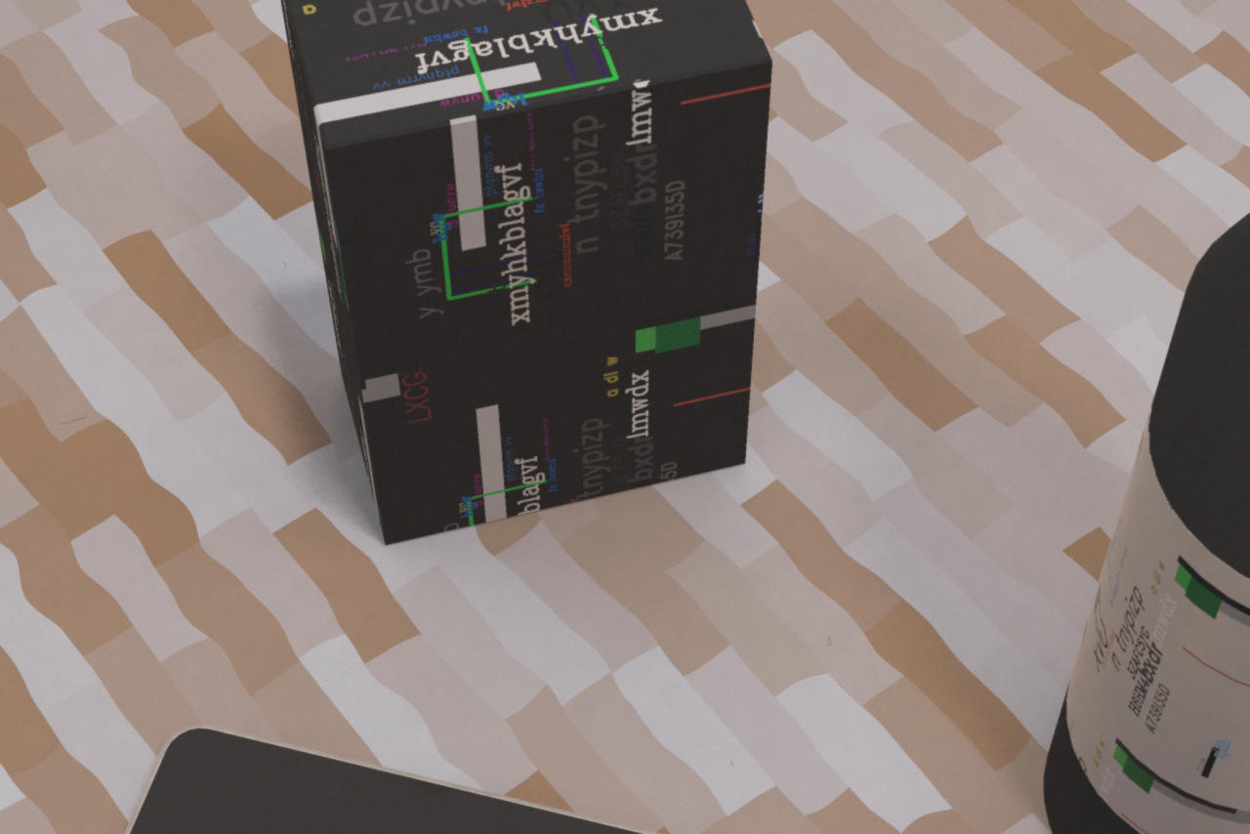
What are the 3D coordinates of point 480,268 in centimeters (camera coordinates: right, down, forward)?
(-3.5, -3.6, 55.3)

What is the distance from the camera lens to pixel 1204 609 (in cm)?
46.5

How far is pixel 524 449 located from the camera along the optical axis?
24.24 inches

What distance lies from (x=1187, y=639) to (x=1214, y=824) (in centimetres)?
6.5

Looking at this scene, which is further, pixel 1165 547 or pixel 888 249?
pixel 888 249

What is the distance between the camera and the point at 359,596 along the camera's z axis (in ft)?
2.047

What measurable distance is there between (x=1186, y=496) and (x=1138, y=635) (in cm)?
5.2

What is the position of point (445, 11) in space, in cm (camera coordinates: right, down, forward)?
(-4.1, -9.4, 53.3)

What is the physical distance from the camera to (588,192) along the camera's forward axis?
1.780 feet

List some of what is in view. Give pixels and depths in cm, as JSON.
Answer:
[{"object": "box", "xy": [535, 241], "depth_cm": 55.1}]

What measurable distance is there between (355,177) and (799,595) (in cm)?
18.2

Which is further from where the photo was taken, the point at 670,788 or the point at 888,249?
the point at 888,249

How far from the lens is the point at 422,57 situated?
0.524 metres

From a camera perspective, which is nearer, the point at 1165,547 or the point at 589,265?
the point at 1165,547

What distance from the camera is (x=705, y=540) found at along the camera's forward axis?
0.635 meters

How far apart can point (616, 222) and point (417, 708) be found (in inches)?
5.61

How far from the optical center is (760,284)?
0.690 metres

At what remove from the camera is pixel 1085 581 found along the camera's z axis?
626 millimetres
